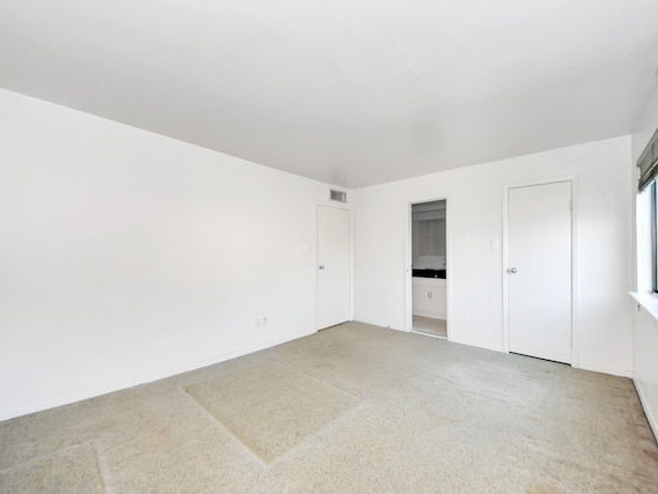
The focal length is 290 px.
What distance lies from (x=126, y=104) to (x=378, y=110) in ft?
6.45

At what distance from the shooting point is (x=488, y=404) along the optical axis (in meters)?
2.23

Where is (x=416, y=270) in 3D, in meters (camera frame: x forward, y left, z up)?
(5.63, -1.77, -0.46)

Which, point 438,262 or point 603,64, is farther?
point 438,262

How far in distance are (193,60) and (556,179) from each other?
140 inches

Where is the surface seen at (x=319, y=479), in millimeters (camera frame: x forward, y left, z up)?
(1558, 42, -1253)

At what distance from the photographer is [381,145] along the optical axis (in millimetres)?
3017

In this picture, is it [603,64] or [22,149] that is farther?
[22,149]

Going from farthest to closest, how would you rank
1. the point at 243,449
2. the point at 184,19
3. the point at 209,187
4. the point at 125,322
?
the point at 209,187, the point at 125,322, the point at 243,449, the point at 184,19

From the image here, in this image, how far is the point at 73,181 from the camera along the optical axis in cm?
248

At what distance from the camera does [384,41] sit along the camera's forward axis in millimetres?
1534

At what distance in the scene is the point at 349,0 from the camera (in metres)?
1.30

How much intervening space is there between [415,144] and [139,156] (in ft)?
8.81

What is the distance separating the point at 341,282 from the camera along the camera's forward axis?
16.1 feet

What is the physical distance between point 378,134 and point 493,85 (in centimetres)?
107

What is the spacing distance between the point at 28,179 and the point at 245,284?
2026mm

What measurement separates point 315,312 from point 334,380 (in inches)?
67.2

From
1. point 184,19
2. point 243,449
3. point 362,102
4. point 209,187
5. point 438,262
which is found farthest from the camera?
point 438,262

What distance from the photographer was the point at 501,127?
99.9 inches

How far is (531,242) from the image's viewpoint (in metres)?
3.19

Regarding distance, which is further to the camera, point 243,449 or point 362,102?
point 362,102

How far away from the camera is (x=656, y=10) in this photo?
127 cm

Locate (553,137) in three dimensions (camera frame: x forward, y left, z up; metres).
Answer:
(2.71, -2.22, 1.08)
